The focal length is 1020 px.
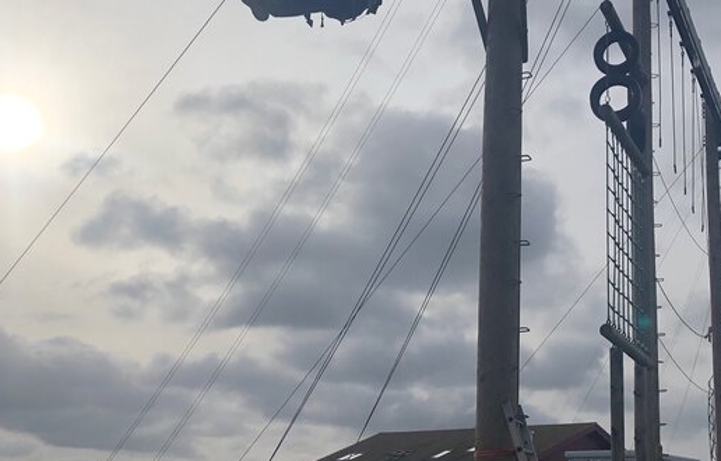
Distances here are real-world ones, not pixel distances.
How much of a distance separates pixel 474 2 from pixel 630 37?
385 centimetres

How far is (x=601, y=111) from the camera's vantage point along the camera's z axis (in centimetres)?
1160

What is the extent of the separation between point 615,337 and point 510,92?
2990 millimetres

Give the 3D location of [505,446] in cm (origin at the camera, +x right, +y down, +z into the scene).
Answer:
(116, 174, 828)

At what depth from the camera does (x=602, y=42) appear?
12.8 m

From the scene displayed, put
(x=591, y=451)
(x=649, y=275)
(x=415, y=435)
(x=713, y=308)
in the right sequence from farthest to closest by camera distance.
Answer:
(x=415, y=435) → (x=591, y=451) → (x=713, y=308) → (x=649, y=275)

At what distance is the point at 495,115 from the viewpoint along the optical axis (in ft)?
29.2

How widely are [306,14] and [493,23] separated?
2184 mm

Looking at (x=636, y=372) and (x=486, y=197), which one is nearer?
(x=486, y=197)

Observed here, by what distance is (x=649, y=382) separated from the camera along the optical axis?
1239 centimetres

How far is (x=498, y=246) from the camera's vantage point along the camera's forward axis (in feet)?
28.2

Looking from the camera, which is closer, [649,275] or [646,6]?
[649,275]

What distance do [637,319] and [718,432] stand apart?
9.82 metres

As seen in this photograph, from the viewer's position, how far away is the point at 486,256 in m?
8.65

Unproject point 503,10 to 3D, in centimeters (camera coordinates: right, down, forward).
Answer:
(128, -197, 925)

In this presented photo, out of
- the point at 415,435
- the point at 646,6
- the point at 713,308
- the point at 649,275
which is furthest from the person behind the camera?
the point at 415,435

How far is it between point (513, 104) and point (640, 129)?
4472 millimetres

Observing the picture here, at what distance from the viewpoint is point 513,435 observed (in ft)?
26.9

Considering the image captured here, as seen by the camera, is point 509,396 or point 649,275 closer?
point 509,396

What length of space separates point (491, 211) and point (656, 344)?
448 centimetres

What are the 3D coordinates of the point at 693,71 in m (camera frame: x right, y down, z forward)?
(6.77, -3.22, 21.06)

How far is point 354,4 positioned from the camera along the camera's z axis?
33.9 feet

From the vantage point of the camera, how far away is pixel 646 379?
1236 centimetres
